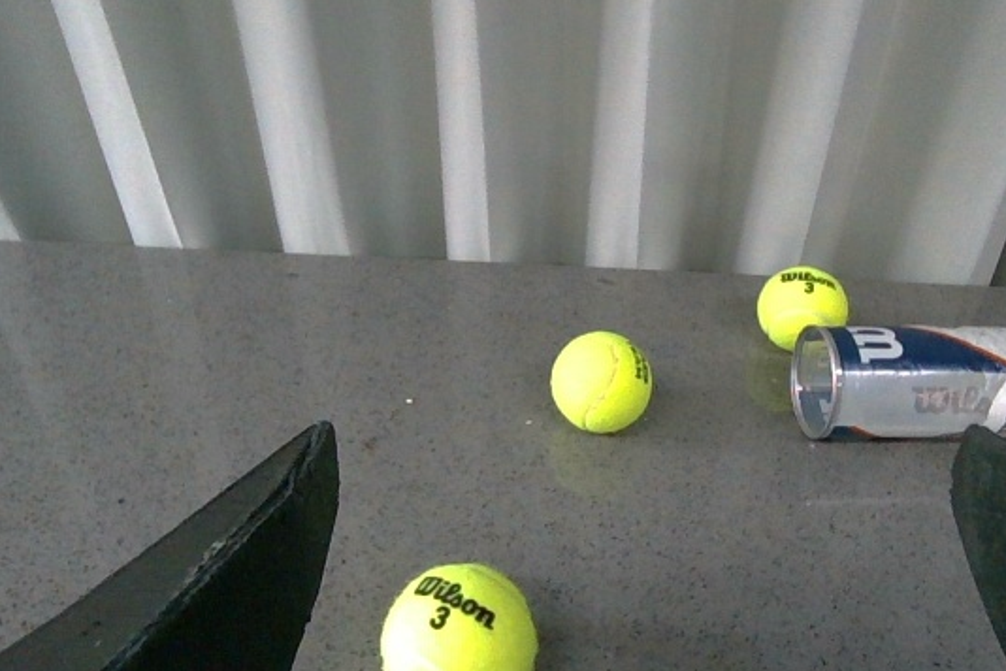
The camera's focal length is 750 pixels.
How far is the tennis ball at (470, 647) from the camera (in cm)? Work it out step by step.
Physical size: about 6.6 cm
Edge pixels: (381, 647), (535, 647)
Size in the image = 535 - 381 = 154 px
Distance = focal length * physical size / size in the image = 750 * 6.6 / 154 = 32.1 cm
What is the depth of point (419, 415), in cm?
50.9
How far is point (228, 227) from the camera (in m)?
0.721
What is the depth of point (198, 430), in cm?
48.5
